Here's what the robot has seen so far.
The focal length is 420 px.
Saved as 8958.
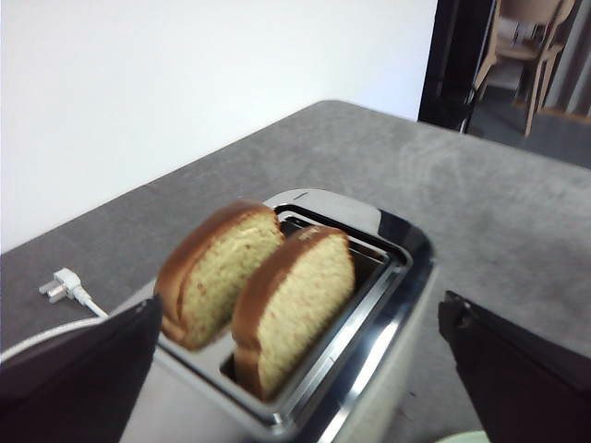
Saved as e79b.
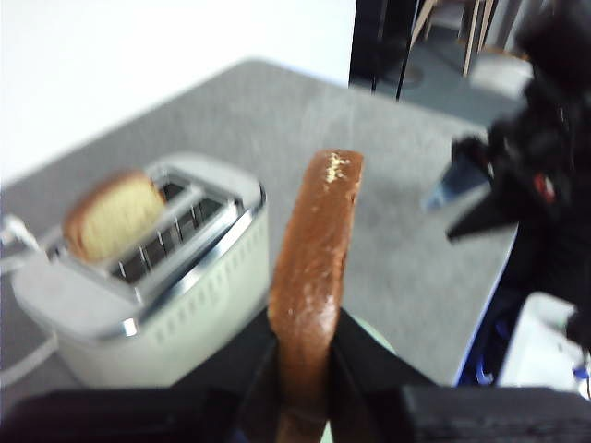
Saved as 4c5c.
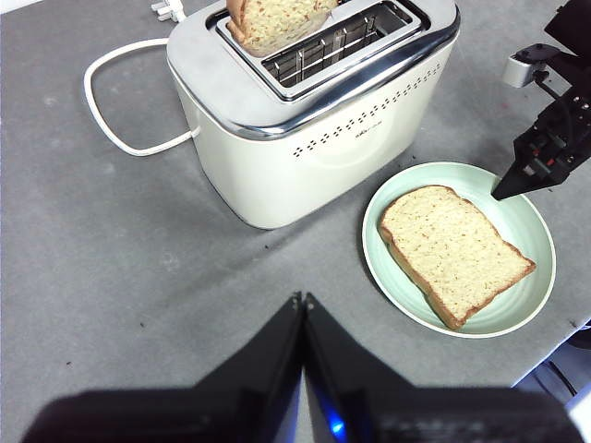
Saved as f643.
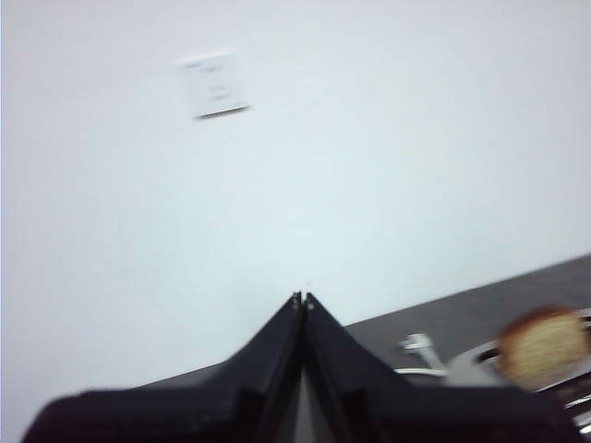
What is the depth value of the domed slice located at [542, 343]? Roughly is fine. 43 cm.
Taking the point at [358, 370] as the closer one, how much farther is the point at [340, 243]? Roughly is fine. 76 cm.
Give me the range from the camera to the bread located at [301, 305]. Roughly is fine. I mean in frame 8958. 25 cm.
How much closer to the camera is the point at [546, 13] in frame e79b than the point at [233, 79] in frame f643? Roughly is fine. 51 cm.
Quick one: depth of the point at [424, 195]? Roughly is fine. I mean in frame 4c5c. 48 cm.
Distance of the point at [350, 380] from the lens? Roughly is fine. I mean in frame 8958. 23 cm.
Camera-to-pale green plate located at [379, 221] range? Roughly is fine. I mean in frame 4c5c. 47 cm.
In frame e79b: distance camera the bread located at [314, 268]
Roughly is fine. 10 cm.
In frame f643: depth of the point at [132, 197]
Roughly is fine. 77 cm.
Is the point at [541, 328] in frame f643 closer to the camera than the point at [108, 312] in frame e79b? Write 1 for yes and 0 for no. 0
